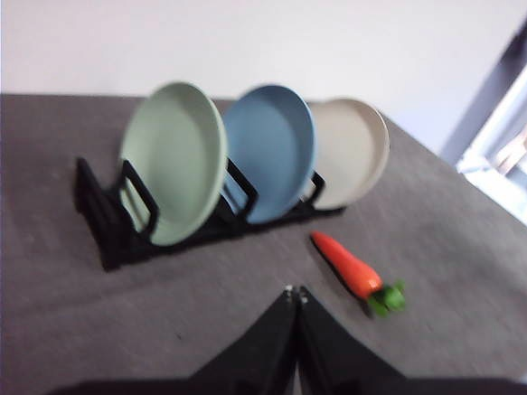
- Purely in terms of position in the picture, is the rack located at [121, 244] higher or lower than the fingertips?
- Higher.
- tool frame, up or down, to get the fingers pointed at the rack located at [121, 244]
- Down.
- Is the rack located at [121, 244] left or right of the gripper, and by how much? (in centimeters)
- Left by 20.1 cm.
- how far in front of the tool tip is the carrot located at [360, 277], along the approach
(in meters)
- Around 0.387 m.
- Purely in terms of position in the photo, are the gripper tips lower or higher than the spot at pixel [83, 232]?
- Lower.
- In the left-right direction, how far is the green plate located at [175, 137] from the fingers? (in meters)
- Left by 0.153 m.
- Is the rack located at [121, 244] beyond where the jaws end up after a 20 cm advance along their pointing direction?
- Yes.
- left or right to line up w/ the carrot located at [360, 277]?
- Right.
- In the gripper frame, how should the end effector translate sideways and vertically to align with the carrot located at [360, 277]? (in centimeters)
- Right by 8.9 cm and down by 20.5 cm.
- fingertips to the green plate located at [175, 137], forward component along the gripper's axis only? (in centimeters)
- Around 41.0 cm.
